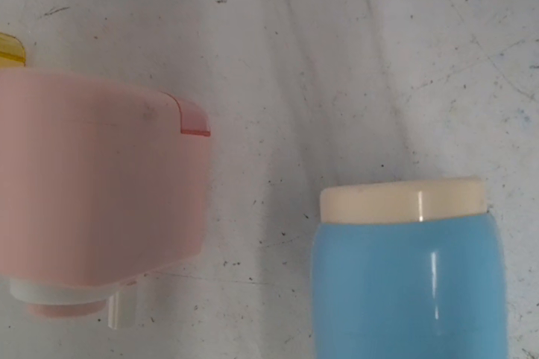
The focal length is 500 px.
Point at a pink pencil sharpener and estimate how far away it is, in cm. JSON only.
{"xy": [89, 155], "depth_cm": 15.2}
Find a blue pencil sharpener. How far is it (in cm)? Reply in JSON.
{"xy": [411, 310], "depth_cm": 12.4}
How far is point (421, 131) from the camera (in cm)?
19.8
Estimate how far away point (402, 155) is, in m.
0.20
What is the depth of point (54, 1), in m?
0.23
